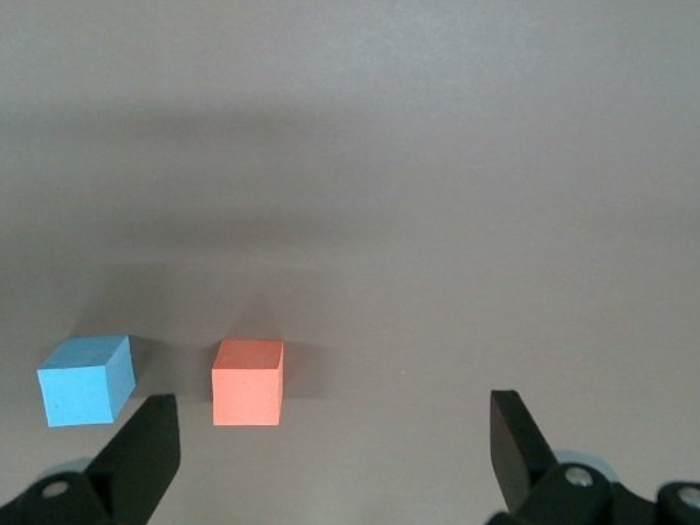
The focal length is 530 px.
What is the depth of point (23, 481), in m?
0.561
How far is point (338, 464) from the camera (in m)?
0.589
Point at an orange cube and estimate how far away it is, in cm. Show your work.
Position in the image: (249, 367)
Opposite edges: (247, 339), (247, 424)
Span in the image = 424 − 339 = 85 px
True span ≈ 8.0 cm
Distance from the camera = focal length × true span / span in the image = 530 × 8.0 / 85 = 49.9 cm
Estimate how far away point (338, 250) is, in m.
0.530
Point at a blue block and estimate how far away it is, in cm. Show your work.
Position in the image: (88, 378)
Opposite edges: (83, 338), (89, 423)
Span in the image = √((89 − 83)² + (423 − 338)²) = 85 px
True span ≈ 7.9 cm
Distance from the camera = focal length × true span / span in the image = 530 × 7.9 / 85 = 49.3 cm
